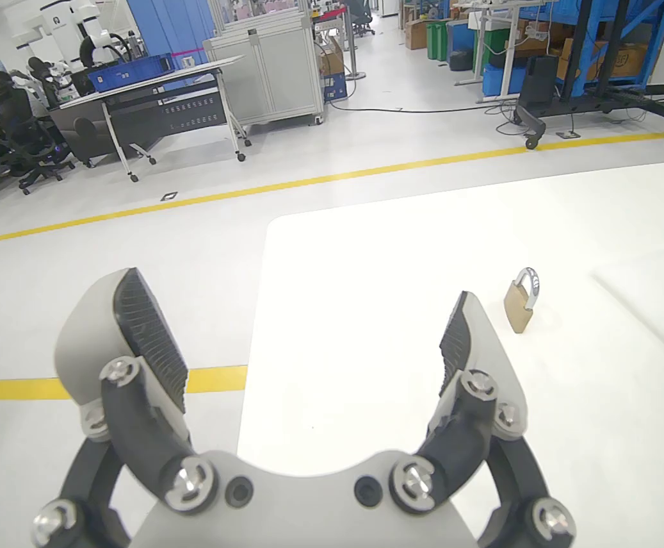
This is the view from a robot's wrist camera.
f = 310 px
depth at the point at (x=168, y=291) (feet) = 5.0
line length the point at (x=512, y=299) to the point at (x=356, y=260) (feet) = 0.6
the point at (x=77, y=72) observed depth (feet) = 9.3
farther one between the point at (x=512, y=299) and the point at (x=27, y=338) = point at (x=27, y=338)
